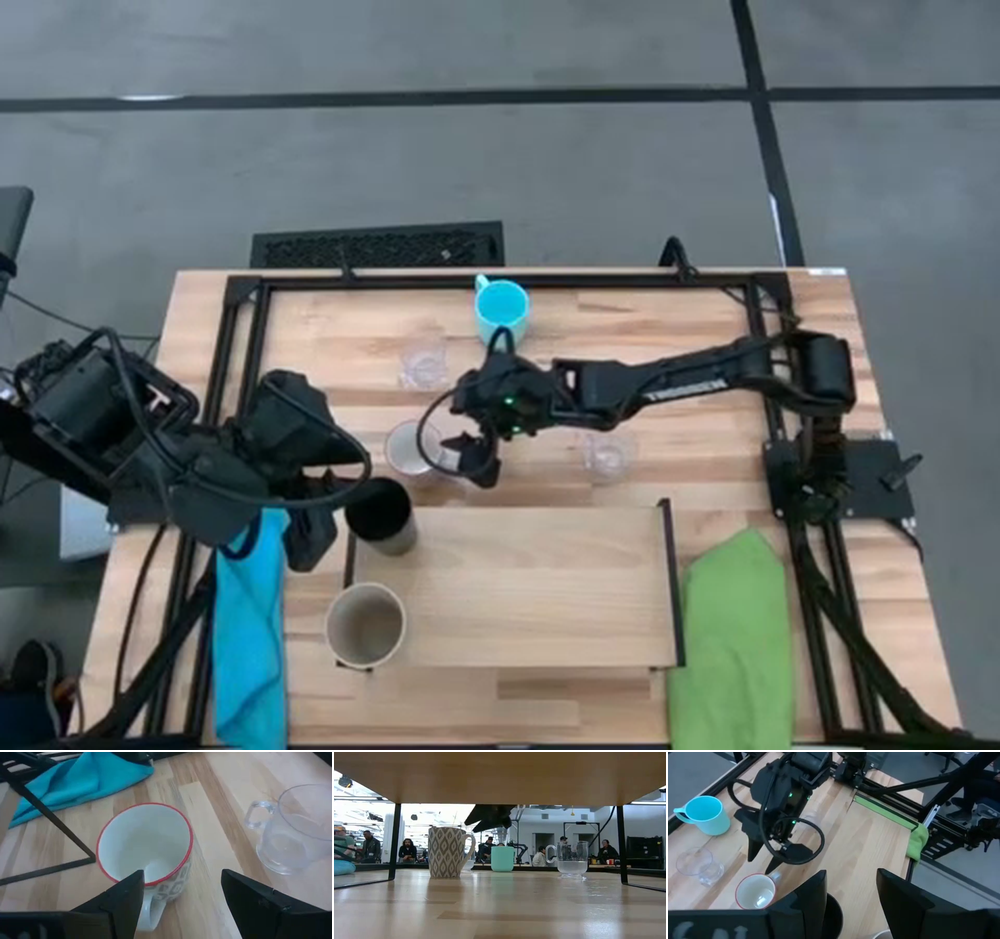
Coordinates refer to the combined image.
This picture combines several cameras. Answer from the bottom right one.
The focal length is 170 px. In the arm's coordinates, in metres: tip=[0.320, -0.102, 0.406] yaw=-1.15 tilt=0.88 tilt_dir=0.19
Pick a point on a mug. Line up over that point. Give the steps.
Mug: at (757, 892)
Spot straight below the gripper: (799, 924)
Error right in the image ≈ -0.108 m
Error up in the image ≈ 0.056 m
Image right, in the arm's axes = (cos(yaw), sin(yaw)) = (cos(-1.15), sin(-1.15)) = (0.408, -0.913)
Image up, in the arm's axes = (-sin(yaw), cos(yaw)) = (0.913, 0.408)
Move = error right × image right + error up × image up = -0.108 × (0.408, -0.913) + 0.056 × (0.913, 0.408) = (0.007, 0.121) m
Goal = tip + move = (0.320, -0.102) + (0.007, 0.121) = (0.327, 0.019) m
Distance to move = √(0.007² + 0.121²) = 0.121 m
Lined up before the move (within 0.02 m)? 0.121 ≥ 0.02, so no
